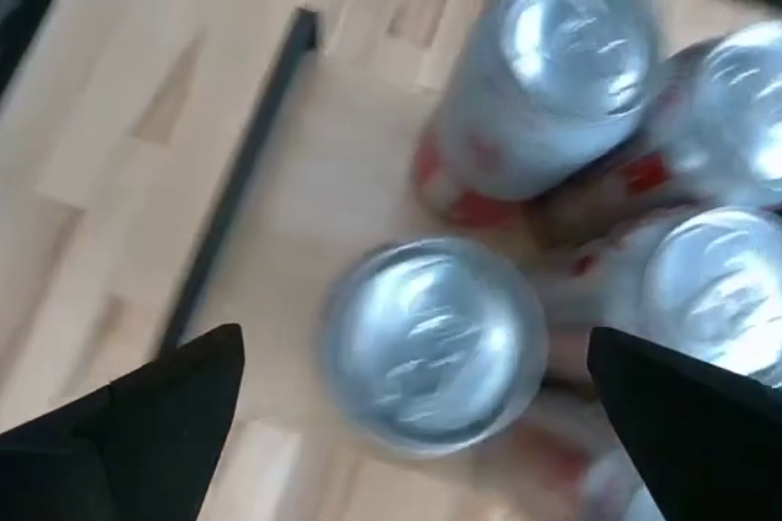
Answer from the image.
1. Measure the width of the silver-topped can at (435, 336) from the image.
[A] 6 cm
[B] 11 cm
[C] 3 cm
[A]
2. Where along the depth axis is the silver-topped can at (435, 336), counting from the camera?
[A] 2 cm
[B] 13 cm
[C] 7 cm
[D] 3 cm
[B]
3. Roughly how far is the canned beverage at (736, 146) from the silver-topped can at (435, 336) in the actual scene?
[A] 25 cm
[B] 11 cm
[B]
